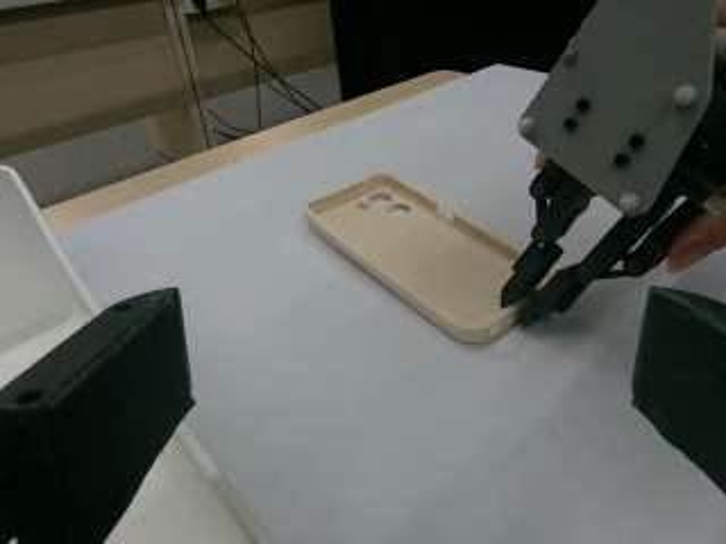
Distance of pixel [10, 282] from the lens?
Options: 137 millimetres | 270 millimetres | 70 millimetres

270 millimetres

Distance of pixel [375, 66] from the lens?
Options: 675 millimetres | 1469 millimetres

1469 millimetres

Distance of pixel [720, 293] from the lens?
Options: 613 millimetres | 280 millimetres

280 millimetres

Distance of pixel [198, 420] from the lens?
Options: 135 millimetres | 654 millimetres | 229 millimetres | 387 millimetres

229 millimetres

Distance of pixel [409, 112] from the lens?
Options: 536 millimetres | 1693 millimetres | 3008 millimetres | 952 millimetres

536 millimetres

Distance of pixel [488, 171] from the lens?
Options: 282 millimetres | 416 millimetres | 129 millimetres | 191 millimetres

416 millimetres

